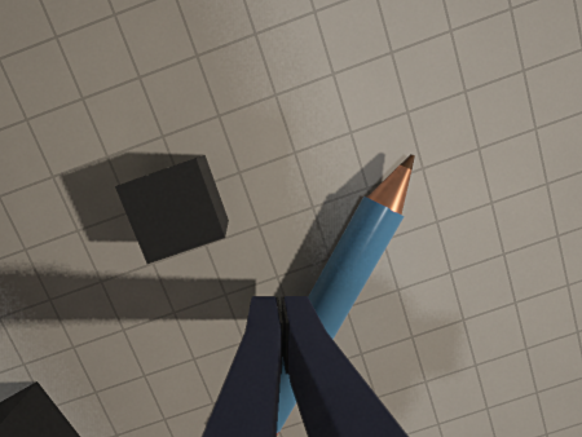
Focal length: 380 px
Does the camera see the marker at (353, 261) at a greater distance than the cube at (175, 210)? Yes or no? Yes.
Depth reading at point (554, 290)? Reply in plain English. The camera's distance to point (554, 290) comes out to 18 centimeters.
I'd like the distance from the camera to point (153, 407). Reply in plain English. Point (153, 407) has a depth from the camera of 17 centimeters.
